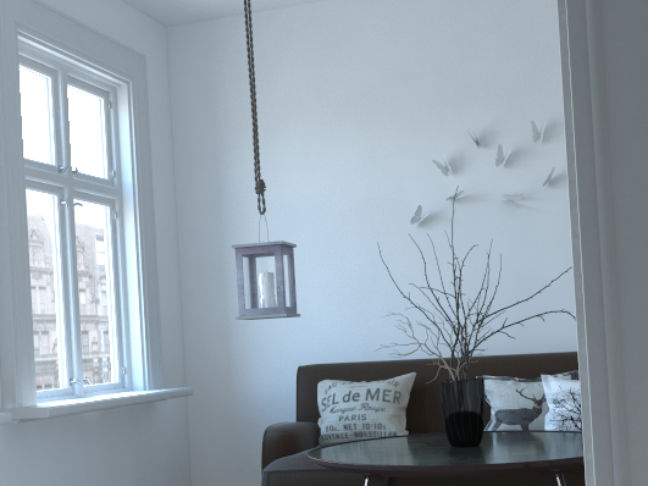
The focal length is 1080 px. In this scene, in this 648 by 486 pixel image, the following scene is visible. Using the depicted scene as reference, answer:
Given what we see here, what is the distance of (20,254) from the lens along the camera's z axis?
4474 millimetres

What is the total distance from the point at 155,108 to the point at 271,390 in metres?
1.70

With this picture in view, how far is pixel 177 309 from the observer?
20.0 ft

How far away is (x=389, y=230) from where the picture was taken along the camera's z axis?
584cm

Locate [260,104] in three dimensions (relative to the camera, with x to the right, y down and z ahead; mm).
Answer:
(-357, -768, 6101)

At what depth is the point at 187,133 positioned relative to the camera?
245 inches

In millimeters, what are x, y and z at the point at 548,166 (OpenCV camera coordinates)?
(1134, -381, 5628)

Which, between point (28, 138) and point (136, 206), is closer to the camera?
point (28, 138)

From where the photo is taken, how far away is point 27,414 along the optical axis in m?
4.28

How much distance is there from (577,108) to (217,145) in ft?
15.3

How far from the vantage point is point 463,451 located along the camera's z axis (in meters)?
4.19

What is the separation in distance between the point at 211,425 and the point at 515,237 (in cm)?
197

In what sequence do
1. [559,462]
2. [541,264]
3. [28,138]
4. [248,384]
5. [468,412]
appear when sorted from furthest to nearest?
[248,384]
[541,264]
[28,138]
[468,412]
[559,462]

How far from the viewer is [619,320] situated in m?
1.59

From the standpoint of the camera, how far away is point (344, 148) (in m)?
5.94

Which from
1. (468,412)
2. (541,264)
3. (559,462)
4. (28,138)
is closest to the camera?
(559,462)

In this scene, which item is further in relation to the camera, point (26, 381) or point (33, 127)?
point (33, 127)

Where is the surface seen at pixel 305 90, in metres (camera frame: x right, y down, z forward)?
(-0.10, -0.83, 6.03)

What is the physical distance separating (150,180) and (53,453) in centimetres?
169

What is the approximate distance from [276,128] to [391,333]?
1.31m

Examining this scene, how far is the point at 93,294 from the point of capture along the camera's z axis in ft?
17.5

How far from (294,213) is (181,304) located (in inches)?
33.4

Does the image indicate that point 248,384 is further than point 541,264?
Yes
